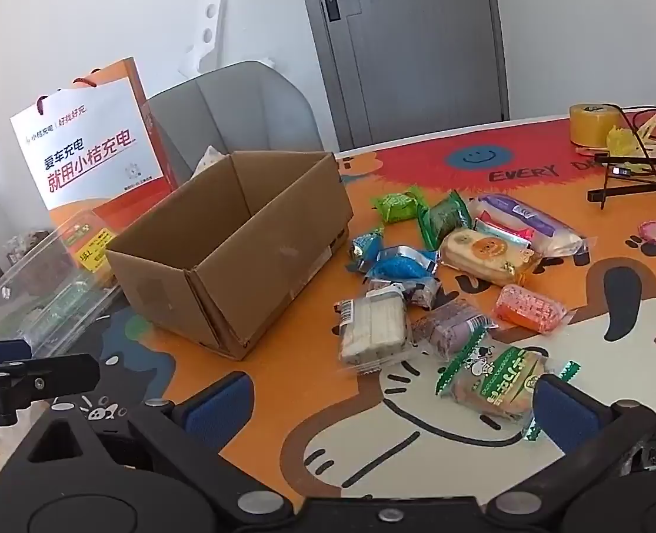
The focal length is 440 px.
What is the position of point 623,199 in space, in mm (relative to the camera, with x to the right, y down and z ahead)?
(332, -79, 414)

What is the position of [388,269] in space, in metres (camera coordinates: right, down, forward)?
(0.053, 0.003, 0.385)

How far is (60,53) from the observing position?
5.915 ft

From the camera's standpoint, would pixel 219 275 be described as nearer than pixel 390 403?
No

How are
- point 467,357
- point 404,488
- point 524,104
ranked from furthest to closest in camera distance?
point 524,104 > point 467,357 > point 404,488

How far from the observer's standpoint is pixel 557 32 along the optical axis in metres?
1.232

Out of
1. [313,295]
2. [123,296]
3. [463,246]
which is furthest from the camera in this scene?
[123,296]

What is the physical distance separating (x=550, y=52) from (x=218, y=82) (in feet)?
3.884

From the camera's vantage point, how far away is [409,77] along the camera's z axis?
76.87 inches

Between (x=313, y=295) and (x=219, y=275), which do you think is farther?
(x=313, y=295)

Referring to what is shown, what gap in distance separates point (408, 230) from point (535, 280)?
159 millimetres

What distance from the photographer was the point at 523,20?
1.492 metres

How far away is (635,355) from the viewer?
256 mm

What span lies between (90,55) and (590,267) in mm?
2359

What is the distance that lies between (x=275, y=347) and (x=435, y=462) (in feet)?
0.577

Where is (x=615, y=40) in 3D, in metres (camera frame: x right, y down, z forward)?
(0.771, -0.640, 0.905)

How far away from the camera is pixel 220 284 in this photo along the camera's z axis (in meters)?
0.330

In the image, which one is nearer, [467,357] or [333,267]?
[467,357]

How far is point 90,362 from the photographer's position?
19.7 cm

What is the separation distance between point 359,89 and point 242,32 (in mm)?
632

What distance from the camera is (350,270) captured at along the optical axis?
417 millimetres

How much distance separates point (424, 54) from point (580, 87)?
2.910 ft

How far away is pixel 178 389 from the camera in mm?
360
